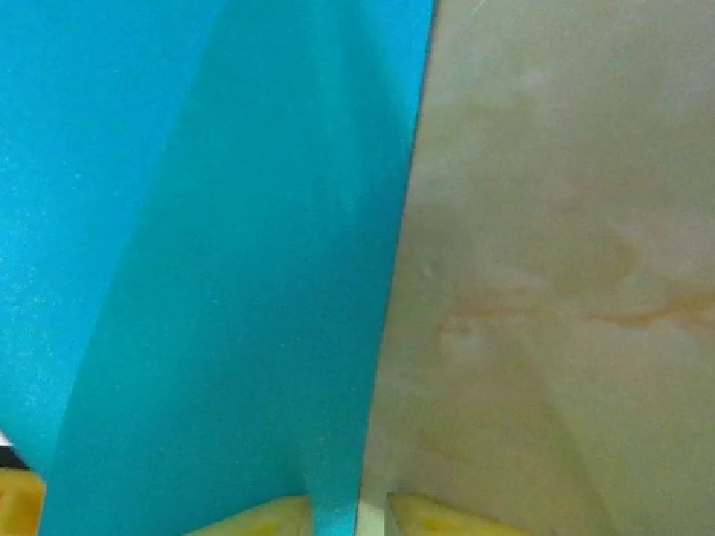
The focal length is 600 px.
Q1. So how far away from us is the point at (x=282, y=398) in this picture? (Unit: cm) Roughly is fine. Return JSON.
A1. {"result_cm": 8}

Q2. How far back from the lens is the point at (x=398, y=81)? (Unit: cm) Roughly is fine. Return JSON.
A2. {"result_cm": 6}

Q3. The point at (x=311, y=393) is how far from the point at (x=398, y=81)? (Unit: cm) Roughly is fine. Return JSON.
A3. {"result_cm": 4}

Q4. How far away does the point at (x=692, y=472) sit from the point where this was shot? (Unit: cm) Roughly is fine. Return JSON.
A4. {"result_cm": 6}

Q5. Looking at this photo, what's the depth of the point at (x=311, y=393)? (Unit: cm) Roughly is fine. Return JSON.
A5. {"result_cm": 8}

Q6. Find the distance between the point at (x=520, y=259) and the camera. (Unit: cm) Roughly is fine. Return JSON.
A6. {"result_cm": 6}

Q7. The point at (x=319, y=201): more than 5 centimeters from the lens or not? Return JSON.
A7. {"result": true}

